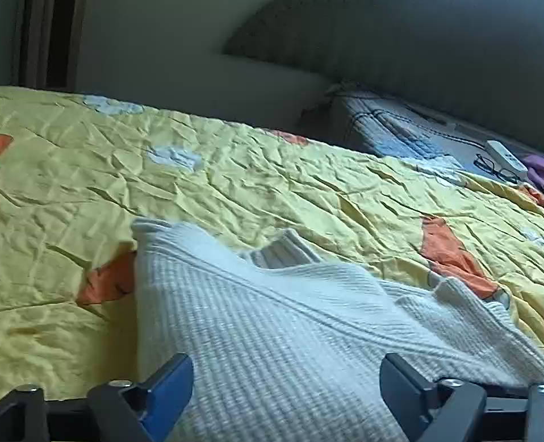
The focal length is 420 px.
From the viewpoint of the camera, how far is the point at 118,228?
365 millimetres

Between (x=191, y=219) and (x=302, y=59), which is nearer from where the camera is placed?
(x=191, y=219)

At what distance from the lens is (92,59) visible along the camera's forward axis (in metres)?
1.26

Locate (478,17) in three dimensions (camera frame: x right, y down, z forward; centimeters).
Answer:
(71.8, -74.4, 126.5)

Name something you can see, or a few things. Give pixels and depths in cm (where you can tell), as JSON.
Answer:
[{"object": "small white ribbed knit sweater", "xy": [292, 337]}, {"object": "dark headboard", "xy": [463, 41], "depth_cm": 131.2}, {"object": "remote", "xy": [508, 157], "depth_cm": 109.0}, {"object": "yellow quilt", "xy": [8, 234], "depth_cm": 31.6}]

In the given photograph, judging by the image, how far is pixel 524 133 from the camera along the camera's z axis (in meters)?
1.49

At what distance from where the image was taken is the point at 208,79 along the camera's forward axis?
4.481ft

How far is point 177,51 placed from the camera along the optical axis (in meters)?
1.31

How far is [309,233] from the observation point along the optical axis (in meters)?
0.43

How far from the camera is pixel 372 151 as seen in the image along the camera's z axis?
3.107 feet

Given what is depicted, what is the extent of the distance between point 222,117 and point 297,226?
1080 mm

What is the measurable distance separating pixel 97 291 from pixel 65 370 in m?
0.07

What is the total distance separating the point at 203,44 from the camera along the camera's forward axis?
130.8 cm

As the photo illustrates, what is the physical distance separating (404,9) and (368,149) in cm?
66.6

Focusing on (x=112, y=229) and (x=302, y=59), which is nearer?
(x=112, y=229)

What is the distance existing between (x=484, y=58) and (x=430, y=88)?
0.806ft

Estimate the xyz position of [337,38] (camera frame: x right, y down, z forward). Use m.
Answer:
(0.212, -0.613, 1.321)

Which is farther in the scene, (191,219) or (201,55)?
(201,55)
